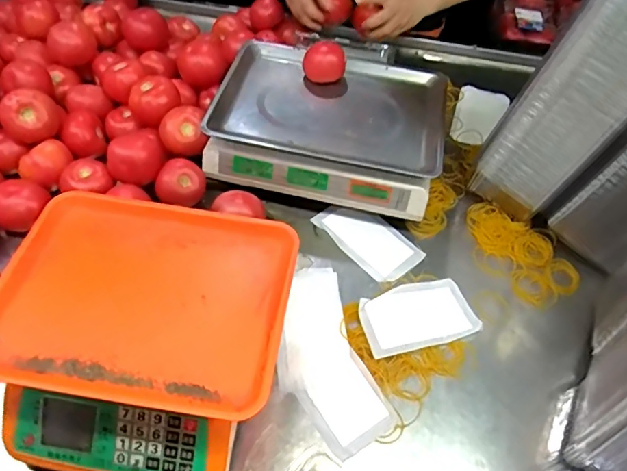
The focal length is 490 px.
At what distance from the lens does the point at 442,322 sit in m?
0.647

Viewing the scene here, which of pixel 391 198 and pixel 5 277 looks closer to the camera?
pixel 5 277

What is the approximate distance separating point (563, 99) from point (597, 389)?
341 mm

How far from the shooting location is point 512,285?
0.700m

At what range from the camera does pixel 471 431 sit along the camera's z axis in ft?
1.892

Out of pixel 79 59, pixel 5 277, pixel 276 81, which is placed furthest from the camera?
pixel 79 59

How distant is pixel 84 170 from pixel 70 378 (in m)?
0.344

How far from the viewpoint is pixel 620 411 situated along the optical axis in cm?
46.6

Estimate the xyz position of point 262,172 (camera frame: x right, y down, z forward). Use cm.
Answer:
(-7.5, -9.3, 72.7)

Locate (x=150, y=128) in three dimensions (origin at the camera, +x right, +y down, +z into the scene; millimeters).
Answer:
(-257, -169, 777)

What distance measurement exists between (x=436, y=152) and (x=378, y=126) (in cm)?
9.9

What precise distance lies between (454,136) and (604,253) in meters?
0.330

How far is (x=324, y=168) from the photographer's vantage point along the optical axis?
0.705 metres

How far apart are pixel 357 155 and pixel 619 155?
0.332 m

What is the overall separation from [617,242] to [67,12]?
3.551 feet

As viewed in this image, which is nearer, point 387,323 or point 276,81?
point 387,323

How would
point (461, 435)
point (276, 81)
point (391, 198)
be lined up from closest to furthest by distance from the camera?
point (461, 435)
point (391, 198)
point (276, 81)

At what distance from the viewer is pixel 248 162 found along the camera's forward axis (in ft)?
2.367

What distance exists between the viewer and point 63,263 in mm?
543

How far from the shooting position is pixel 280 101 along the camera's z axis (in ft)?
2.564

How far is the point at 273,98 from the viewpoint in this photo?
782 mm

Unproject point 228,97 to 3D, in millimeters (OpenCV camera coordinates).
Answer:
(-129, -210, 749)

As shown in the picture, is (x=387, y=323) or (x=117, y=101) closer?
(x=387, y=323)
